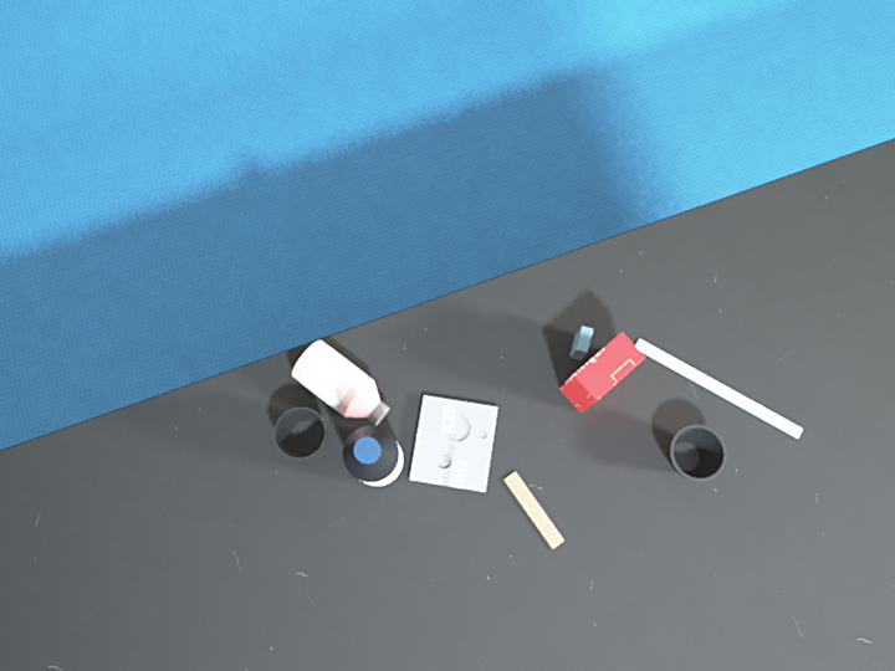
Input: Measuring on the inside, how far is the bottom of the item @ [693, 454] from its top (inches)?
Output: 2.2
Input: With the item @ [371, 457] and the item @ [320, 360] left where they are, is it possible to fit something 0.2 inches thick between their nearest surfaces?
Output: yes
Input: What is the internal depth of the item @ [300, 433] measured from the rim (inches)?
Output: 2.1
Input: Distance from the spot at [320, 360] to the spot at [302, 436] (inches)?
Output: 4.5
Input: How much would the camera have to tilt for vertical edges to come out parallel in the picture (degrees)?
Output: 77
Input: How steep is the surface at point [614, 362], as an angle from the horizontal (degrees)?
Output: 0
